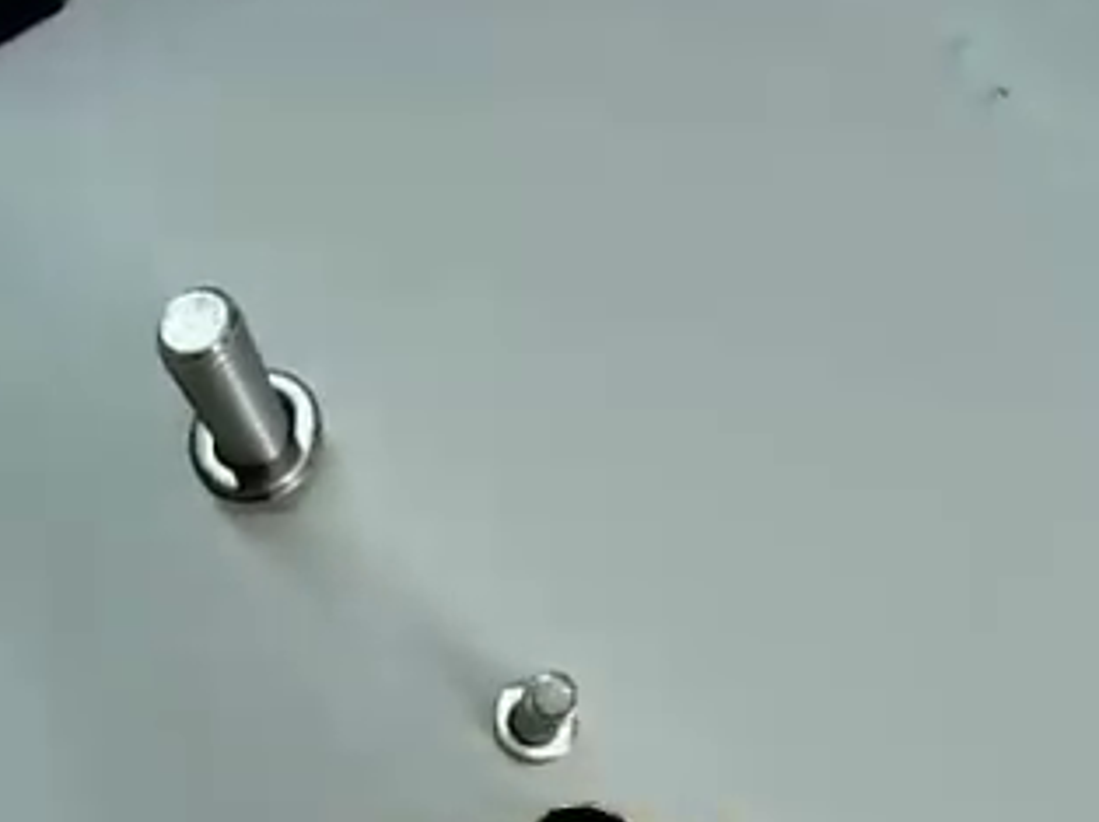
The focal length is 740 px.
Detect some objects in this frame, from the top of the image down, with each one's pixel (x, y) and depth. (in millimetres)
- large metal bolt: [257, 431], 166 mm
- large metal bolt: [537, 715], 169 mm

